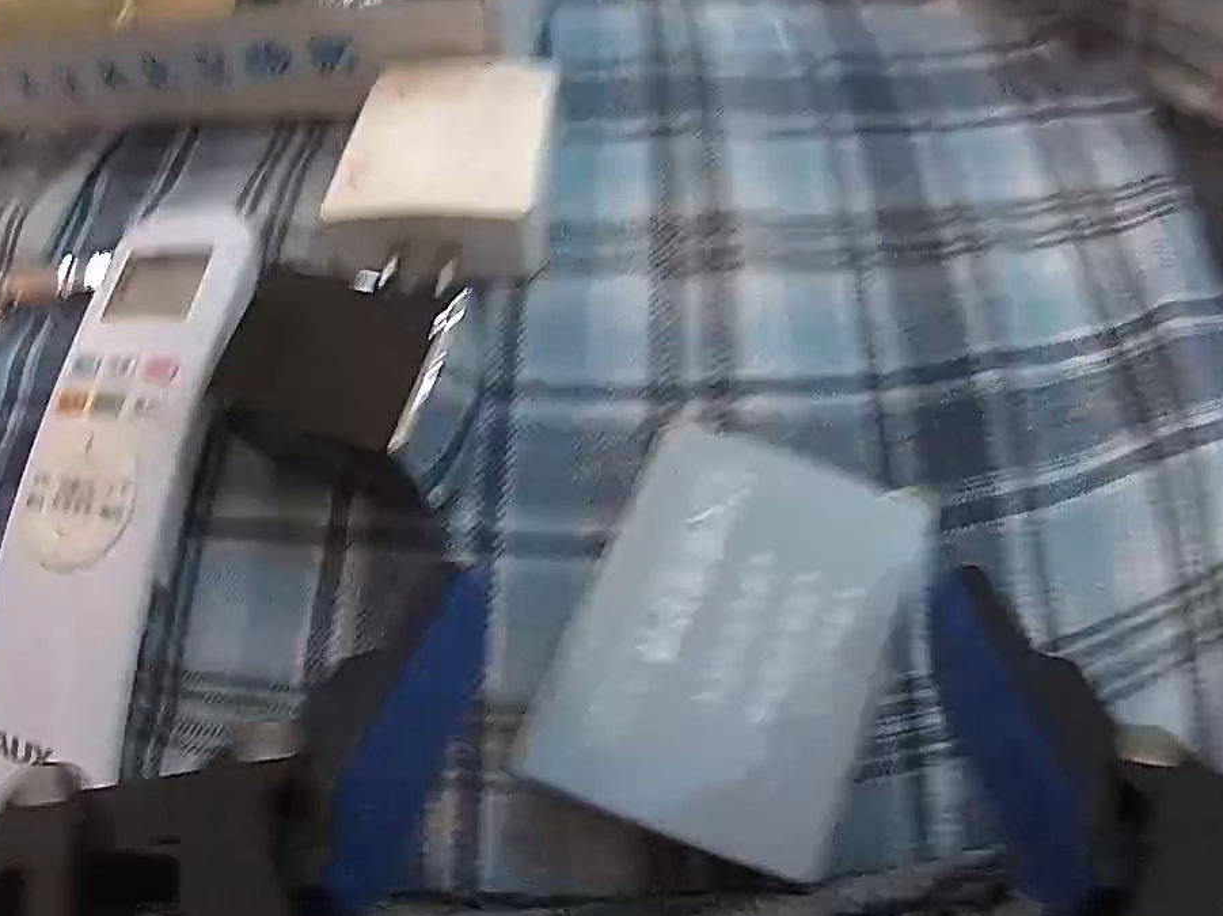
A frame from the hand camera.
<question>Which horizontal direction must the blue checked cloth at (939, 179) itself travel to be centred in the picture?
(1) right (2) left</question>
<answer>(2) left</answer>
<question>If the blue checked cloth at (939, 179) stays put, does the small grey box at (705, 695) need a nudge closer to the camera or farther from the camera to meet it?
(1) farther (2) closer</question>
<answer>(1) farther</answer>
<question>Which direction, right or left, gets the blue checked cloth at (939, 179) over to the small grey box at (705, 695)?
(1) right (2) left</question>
<answer>(2) left</answer>
